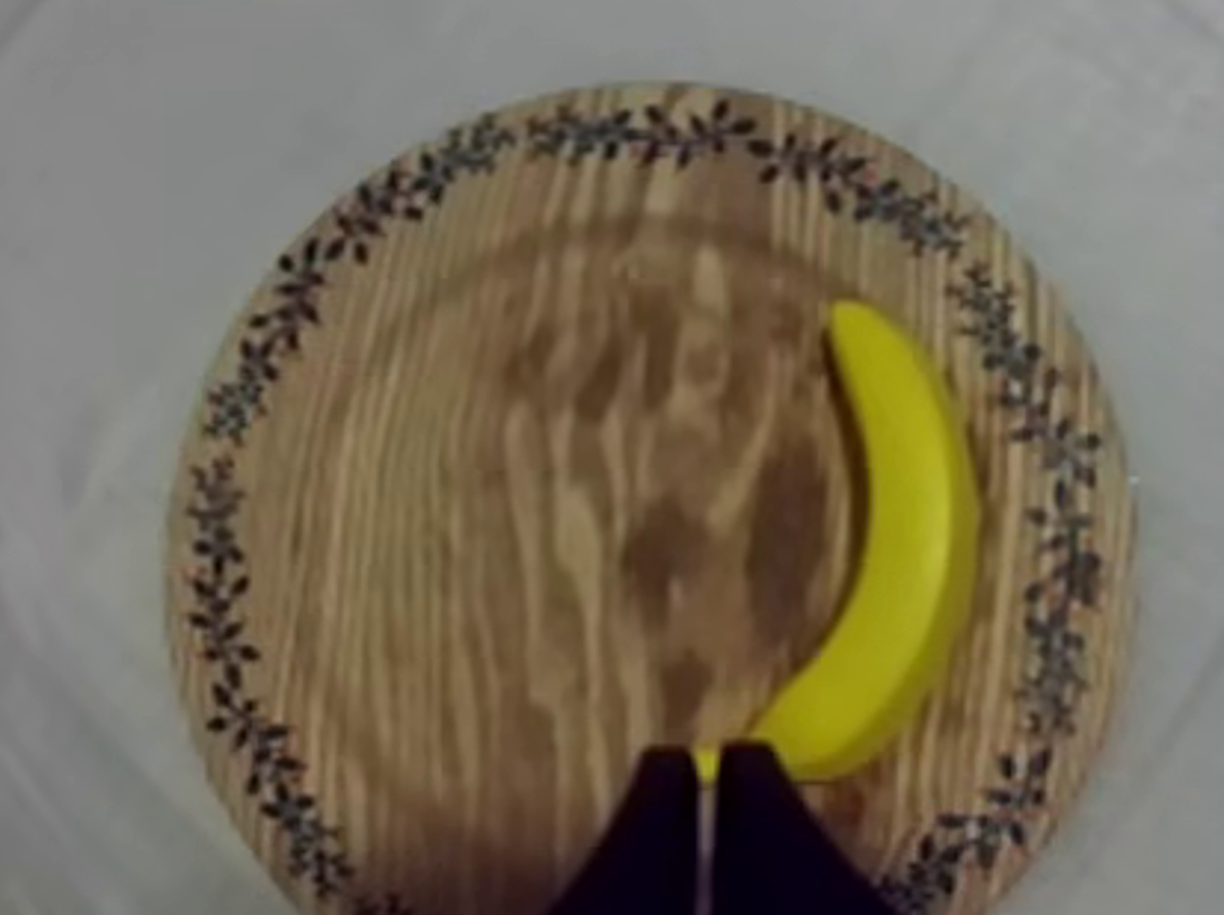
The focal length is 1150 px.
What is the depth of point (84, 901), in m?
0.383
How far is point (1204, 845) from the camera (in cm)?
32.2
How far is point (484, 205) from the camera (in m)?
0.415
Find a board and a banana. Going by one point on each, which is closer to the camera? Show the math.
Board: at (514, 525), depth ≈ 38.5 cm
Banana: at (899, 540), depth ≈ 33.5 cm
Comparison: 33.5 < 38.5
Answer: banana
